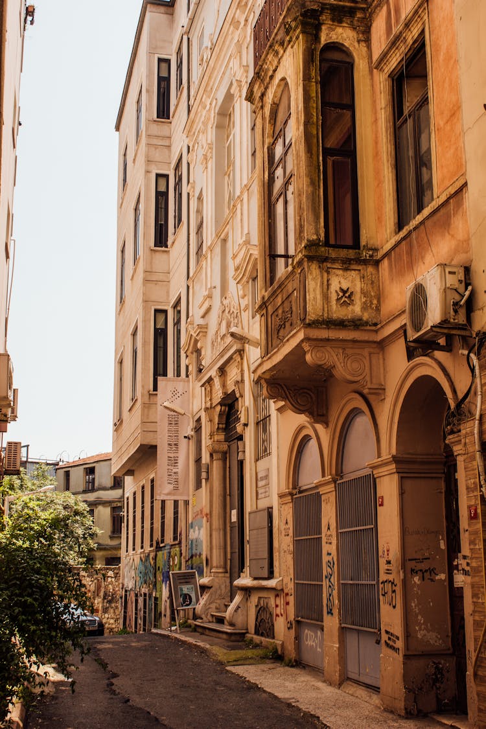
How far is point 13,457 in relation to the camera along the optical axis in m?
23.1

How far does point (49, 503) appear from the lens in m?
44.6

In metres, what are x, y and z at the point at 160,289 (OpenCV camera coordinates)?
(-2.52, -2.27, 27.27)

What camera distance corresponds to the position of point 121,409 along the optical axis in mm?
32031

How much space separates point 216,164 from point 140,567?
50.9ft

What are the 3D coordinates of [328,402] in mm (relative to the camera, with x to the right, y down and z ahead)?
(1147, 502, 11961)

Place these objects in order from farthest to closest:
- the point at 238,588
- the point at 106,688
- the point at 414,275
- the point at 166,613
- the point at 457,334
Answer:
the point at 166,613 → the point at 238,588 → the point at 106,688 → the point at 414,275 → the point at 457,334

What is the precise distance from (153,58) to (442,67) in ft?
73.0

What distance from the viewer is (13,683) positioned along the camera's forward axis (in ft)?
24.5

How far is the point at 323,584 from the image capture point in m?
11.8

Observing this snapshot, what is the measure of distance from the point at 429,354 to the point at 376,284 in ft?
5.81

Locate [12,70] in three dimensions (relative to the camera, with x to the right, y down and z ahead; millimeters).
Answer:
(-4717, -6024, 18328)

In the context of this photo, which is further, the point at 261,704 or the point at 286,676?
the point at 286,676

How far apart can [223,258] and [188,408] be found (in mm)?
4718

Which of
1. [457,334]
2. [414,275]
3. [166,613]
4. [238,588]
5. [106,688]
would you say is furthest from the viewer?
[166,613]

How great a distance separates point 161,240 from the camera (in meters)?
28.0

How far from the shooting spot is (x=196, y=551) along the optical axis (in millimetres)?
20750

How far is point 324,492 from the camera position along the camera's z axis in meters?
11.8

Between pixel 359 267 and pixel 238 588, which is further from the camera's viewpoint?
pixel 238 588

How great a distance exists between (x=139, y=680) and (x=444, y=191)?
7.85 m

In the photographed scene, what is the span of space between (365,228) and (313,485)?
3.90m

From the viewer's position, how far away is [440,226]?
28.9 feet

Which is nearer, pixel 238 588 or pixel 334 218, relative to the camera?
pixel 334 218
